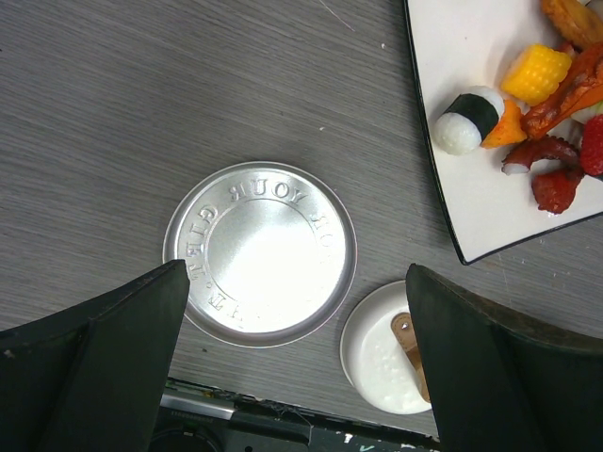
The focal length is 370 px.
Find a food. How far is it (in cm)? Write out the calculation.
Location: (537, 72)
Edge pixels: (517, 59), (557, 87)
Span in pixels = √((557 − 517)² + (87 − 59)²) = 49 px
Actual span ≈ 3.2 cm
Distance from the camera = focal length × actual span ÷ span in pixels = 370 × 3.2 ÷ 49 = 24.2 cm
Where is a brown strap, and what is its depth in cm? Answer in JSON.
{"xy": [402, 329], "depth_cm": 27.4}
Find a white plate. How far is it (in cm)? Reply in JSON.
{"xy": [465, 41], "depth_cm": 25.8}
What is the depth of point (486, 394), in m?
0.085
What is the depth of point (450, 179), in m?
0.269
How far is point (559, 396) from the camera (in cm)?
6.2
